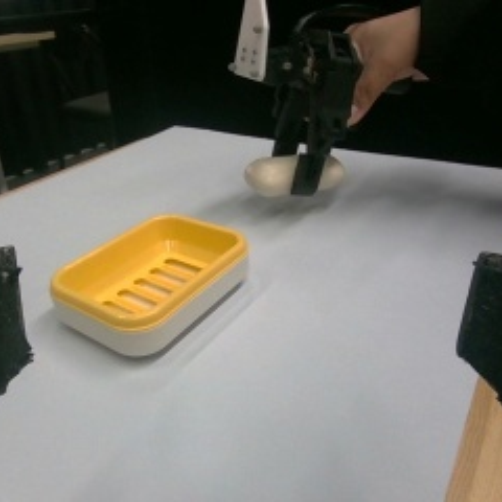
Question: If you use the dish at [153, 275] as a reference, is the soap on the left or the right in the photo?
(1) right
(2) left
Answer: (1) right

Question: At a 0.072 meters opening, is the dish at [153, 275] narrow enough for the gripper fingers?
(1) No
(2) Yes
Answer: (1) No

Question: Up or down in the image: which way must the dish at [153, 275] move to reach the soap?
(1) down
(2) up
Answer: (2) up

